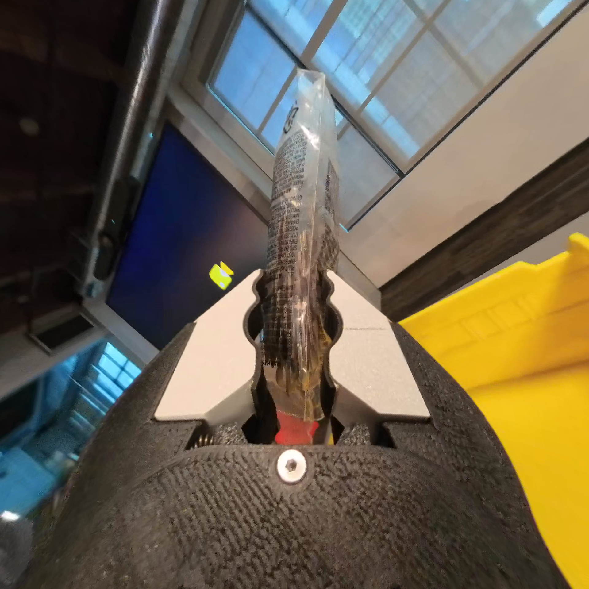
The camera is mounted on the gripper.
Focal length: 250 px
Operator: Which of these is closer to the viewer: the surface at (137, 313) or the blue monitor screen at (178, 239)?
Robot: blue monitor screen at (178, 239)
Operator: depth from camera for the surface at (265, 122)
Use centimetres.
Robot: 250
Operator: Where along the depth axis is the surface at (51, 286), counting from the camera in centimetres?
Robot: 359
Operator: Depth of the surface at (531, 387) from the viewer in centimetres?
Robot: 22
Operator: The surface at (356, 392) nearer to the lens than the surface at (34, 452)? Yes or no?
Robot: yes
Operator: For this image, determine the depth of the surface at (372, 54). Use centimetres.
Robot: 202
